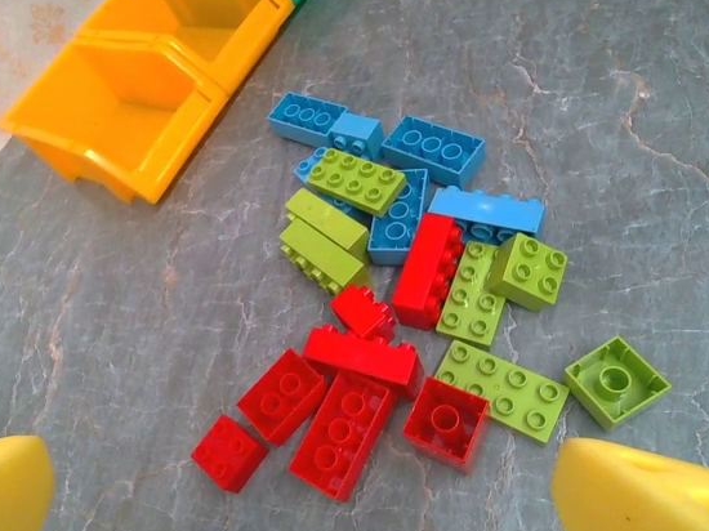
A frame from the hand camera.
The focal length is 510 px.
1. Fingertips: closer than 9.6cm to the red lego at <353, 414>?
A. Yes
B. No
B. No
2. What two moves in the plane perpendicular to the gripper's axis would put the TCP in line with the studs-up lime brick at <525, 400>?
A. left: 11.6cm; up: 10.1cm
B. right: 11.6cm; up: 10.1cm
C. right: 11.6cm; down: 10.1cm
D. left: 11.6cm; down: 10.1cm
C. right: 11.6cm; down: 10.1cm
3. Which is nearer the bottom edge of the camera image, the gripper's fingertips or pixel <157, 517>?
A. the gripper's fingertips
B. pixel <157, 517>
B. pixel <157, 517>
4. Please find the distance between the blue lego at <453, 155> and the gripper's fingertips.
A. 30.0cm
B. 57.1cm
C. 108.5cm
A. 30.0cm
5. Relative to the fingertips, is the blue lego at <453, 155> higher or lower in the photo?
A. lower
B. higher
B. higher
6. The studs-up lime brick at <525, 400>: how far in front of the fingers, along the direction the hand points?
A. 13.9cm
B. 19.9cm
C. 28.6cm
A. 13.9cm
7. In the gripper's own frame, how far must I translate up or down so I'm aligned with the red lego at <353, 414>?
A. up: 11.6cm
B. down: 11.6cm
B. down: 11.6cm
